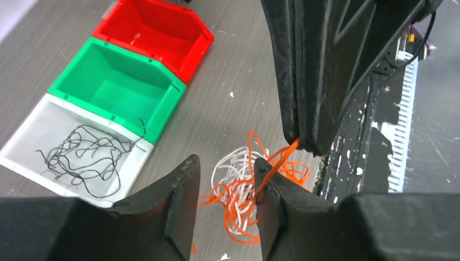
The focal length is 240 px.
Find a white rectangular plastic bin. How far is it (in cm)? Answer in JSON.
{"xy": [55, 118], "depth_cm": 38.8}
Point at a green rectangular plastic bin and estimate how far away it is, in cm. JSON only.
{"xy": [115, 82], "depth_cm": 46.2}
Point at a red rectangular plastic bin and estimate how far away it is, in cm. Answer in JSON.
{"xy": [154, 27], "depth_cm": 49.9}
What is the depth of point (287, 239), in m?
0.070
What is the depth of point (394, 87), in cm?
45.1
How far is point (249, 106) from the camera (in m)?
0.444
